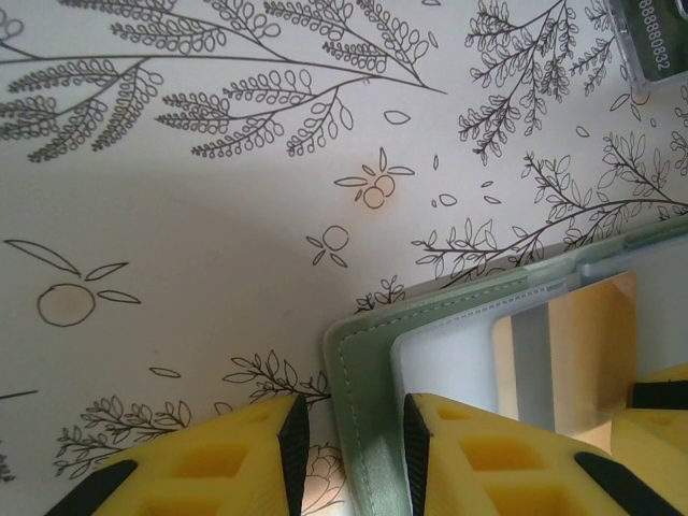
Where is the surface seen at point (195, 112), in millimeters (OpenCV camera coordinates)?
(-29, -27, 78)

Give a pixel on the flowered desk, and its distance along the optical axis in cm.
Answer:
(215, 237), 8.2 cm

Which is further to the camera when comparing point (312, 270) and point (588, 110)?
point (588, 110)

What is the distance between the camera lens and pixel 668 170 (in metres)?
0.14

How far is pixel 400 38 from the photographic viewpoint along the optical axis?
9.3 centimetres

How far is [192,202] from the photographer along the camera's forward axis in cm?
8.0

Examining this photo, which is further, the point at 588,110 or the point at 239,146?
the point at 588,110

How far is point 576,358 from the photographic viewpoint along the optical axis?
12.0 centimetres

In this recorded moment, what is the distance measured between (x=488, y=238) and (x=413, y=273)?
0.02 meters

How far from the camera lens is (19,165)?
0.07 m

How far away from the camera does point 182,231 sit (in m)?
0.08

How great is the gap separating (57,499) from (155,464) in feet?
0.11

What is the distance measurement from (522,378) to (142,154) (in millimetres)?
106

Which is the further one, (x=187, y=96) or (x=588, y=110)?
(x=588, y=110)

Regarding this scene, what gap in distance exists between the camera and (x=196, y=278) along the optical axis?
0.08 metres

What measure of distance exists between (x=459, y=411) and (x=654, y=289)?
97 mm

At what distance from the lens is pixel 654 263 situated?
0.13 meters

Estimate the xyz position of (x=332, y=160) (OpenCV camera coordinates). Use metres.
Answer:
(-0.003, -0.021, 0.090)
